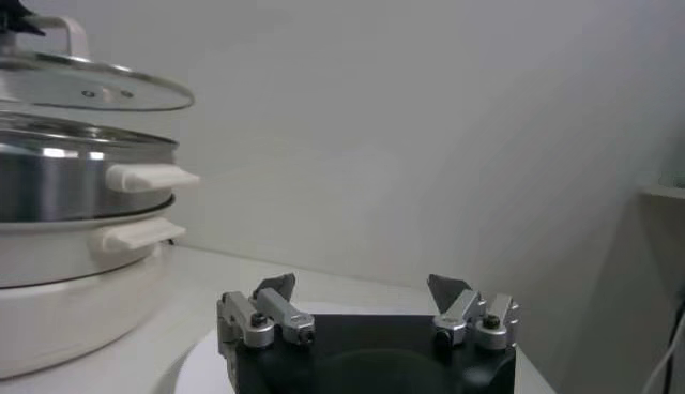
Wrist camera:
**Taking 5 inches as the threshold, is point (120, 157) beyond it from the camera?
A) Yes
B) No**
A

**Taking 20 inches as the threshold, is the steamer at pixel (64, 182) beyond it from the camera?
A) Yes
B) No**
B

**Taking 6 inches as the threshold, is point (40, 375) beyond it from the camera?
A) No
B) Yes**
B

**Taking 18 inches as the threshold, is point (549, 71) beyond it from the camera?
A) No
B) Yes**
B

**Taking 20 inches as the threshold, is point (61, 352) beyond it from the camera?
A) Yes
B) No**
B

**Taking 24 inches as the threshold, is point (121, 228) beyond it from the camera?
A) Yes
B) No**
B

